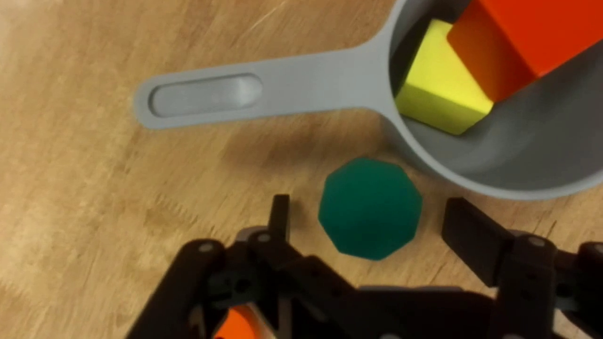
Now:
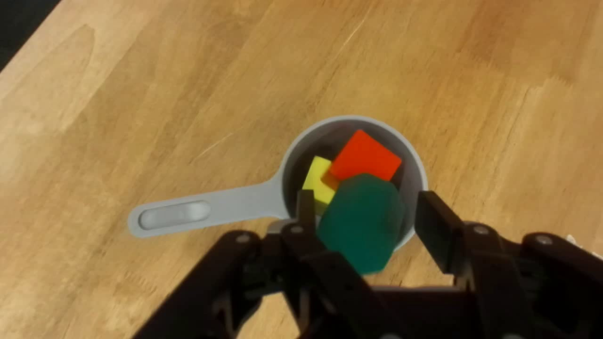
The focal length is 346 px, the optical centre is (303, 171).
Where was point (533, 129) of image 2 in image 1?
out of view
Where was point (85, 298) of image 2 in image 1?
[109, 227]
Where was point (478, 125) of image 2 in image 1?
out of view
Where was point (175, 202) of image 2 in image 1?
[212, 87]
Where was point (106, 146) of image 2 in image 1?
[117, 20]
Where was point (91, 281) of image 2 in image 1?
[115, 206]
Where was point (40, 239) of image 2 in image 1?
[48, 150]
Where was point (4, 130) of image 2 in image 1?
out of view
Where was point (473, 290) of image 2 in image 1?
on the gripper
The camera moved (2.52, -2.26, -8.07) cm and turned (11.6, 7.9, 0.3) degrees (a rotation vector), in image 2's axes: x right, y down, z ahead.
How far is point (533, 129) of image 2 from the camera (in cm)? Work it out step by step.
In image 1: out of view, so can't triangulate
Depth by eye ≈ 27.9 cm
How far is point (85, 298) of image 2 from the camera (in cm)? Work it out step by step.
In image 1: (109, 227)
Lens distortion: small
Without the rotation = (109, 227) rotated by (-11.6, -7.9, -0.3) degrees = (26, 313)
Disparity in x = 26 - 85 = -59 px
Pixels from centre = 26 - 303 = -277 px
Depth = (focal length · move right - pixels from centre · move ahead) / disparity = (346 · 2.52 - (-277) · (-8.07)) / (-59) = (871.92 - 2235.39) / (-59) = -1363.47 / (-59) = 23.1 cm
